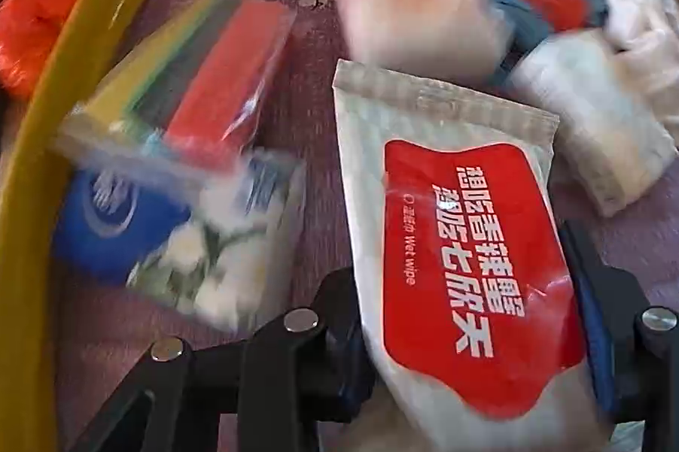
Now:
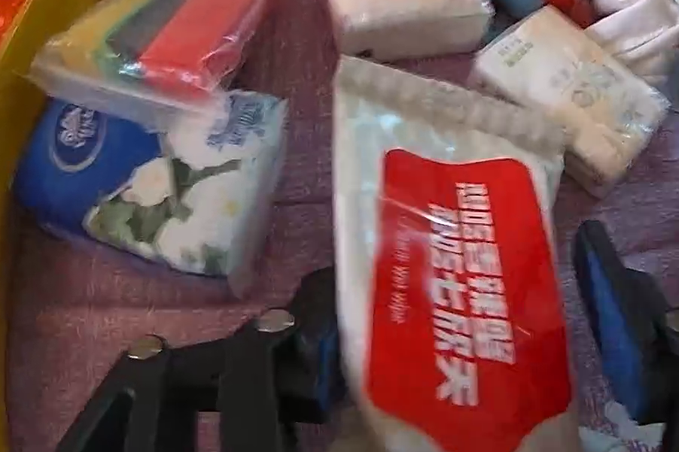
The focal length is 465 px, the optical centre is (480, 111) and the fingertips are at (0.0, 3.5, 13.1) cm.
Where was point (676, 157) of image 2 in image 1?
out of view
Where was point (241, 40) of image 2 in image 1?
[260, 103]
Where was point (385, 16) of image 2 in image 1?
[400, 48]
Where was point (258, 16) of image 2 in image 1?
[275, 69]
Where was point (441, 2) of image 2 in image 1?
[456, 34]
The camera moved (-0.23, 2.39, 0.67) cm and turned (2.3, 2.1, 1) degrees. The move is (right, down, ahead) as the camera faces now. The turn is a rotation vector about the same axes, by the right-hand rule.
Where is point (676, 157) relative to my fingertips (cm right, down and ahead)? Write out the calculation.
Same point in image 1: out of view, so can't triangulate
Estimated depth ≈ 18.2 cm
Right of the camera ≈ 8.2 cm
Down from the camera ≈ 2.0 cm
From the fingertips = (right, down, depth) − fingertips = (8.2, 2.0, 18.2) − (0.0, 3.5, 13.1) = (8.2, -1.5, 5.1) cm
Between the fingers? no
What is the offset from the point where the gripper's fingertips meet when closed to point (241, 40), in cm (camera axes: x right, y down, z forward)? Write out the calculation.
Same point in image 1: (260, 103)
Lens distortion: too large to triangulate
Estimated depth ≈ 12.1 cm
Right of the camera ≈ -6.9 cm
Down from the camera ≈ -2.0 cm
From the fingertips = (right, down, depth) − fingertips = (-6.9, -2.0, 12.1) − (0.0, 3.5, 13.1) = (-6.9, -5.5, -1.0) cm
Between the fingers? no
